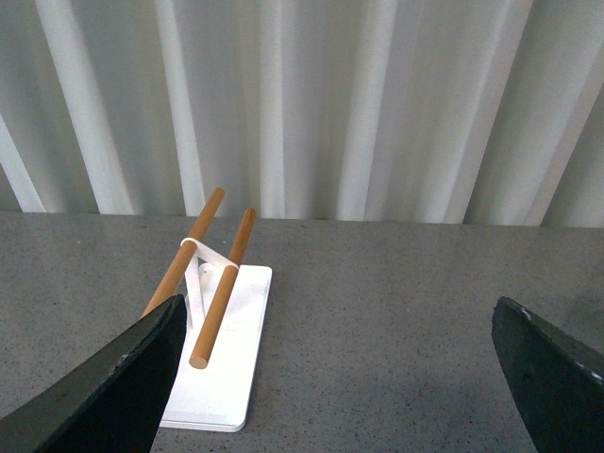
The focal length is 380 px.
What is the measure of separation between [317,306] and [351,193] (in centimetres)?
25.3

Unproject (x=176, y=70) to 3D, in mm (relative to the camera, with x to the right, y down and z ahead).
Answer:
(-181, -236, 545)

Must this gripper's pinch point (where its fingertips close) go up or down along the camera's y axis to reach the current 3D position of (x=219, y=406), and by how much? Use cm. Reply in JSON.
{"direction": "down", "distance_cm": 15.4}

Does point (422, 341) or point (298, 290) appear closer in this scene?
point (422, 341)

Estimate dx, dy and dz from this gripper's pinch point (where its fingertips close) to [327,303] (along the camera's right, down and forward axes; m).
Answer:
(0.026, 0.076, 0.412)

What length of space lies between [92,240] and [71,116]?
200 mm

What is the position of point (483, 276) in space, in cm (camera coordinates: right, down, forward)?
(28.1, 6.9, 57.9)

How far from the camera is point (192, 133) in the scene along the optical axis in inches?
23.50

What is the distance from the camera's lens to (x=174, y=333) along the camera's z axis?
0.091 m

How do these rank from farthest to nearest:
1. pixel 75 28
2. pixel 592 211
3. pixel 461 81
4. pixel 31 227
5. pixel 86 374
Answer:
pixel 592 211, pixel 31 227, pixel 461 81, pixel 75 28, pixel 86 374

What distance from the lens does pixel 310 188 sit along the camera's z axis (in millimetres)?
688

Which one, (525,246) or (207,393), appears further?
(525,246)

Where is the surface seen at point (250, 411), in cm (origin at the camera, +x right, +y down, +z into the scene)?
(-5.1, 17.9, 37.5)

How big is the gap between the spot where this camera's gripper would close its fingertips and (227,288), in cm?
27.4

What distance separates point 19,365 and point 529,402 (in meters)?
0.499

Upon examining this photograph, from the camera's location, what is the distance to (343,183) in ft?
2.238

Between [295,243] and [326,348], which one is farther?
[295,243]

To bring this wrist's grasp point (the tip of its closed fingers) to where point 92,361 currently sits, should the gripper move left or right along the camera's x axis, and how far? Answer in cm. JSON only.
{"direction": "left", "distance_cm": 4.9}

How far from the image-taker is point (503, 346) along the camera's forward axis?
0.096 m

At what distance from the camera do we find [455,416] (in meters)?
0.378

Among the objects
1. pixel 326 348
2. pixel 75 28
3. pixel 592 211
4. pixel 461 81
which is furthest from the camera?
pixel 592 211

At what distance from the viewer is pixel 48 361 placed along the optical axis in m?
0.415

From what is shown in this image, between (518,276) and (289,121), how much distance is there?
1.427ft

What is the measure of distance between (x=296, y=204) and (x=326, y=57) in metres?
0.253

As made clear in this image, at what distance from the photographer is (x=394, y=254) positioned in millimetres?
621

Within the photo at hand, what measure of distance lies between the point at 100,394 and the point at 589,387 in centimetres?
8.9

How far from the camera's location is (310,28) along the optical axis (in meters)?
0.529
